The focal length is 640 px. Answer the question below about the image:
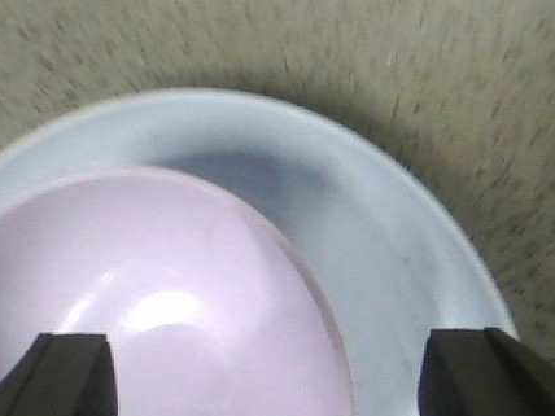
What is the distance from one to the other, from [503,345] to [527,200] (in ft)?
0.433

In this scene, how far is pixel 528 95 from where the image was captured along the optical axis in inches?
9.17

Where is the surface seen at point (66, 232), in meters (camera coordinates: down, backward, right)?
(0.008, -0.197, -0.065)

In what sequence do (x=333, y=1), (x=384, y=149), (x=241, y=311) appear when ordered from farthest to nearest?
(x=333, y=1)
(x=384, y=149)
(x=241, y=311)

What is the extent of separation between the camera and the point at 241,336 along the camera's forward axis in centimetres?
21.4

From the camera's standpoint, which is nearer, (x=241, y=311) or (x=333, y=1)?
(x=241, y=311)

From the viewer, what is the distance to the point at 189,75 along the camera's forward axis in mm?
260

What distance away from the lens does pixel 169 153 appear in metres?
0.227

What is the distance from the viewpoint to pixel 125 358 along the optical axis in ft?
0.714

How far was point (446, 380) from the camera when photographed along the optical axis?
10.2 centimetres

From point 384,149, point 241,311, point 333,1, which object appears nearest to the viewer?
point 241,311

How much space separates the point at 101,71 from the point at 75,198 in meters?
0.096

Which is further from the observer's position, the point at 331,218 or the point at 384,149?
the point at 384,149

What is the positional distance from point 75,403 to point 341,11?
0.203 m

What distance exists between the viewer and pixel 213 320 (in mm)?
216

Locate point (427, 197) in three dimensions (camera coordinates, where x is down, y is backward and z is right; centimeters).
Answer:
(-0.3, -20.0, 4.6)

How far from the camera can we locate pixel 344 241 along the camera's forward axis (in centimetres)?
21.2

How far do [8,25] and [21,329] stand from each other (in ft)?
0.475

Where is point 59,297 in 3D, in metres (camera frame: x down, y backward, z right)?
(0.030, -0.213, -0.072)

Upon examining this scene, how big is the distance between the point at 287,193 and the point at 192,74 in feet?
0.241

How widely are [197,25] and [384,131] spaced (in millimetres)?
91

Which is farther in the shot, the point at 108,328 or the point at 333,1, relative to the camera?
the point at 333,1

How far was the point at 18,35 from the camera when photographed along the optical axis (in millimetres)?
281
